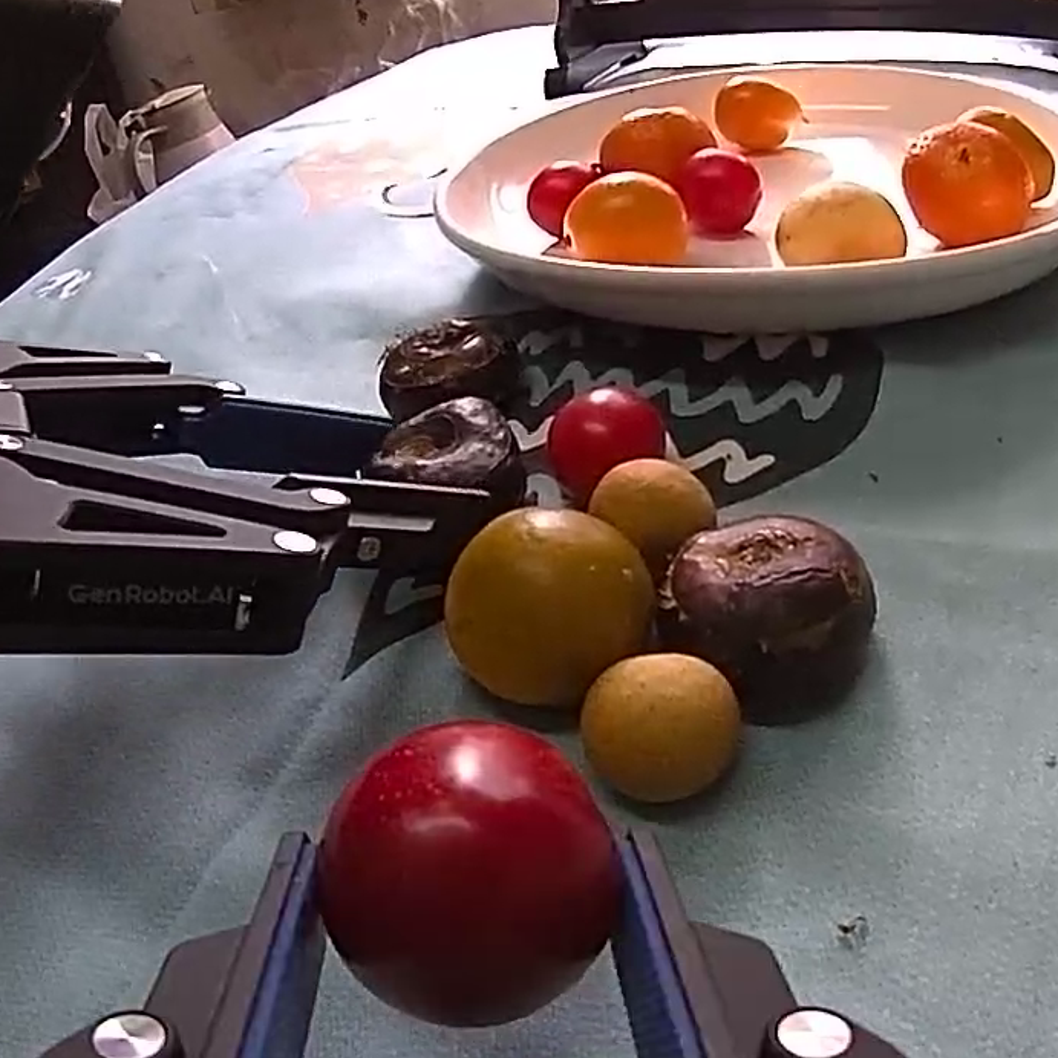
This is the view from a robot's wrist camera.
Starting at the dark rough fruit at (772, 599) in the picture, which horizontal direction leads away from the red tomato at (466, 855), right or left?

Right.

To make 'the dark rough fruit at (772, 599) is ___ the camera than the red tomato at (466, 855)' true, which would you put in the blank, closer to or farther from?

Farther from.

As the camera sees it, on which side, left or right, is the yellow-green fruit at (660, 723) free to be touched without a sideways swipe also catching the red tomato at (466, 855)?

Right.

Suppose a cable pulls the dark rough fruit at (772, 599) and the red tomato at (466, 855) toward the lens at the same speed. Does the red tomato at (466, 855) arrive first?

Yes.

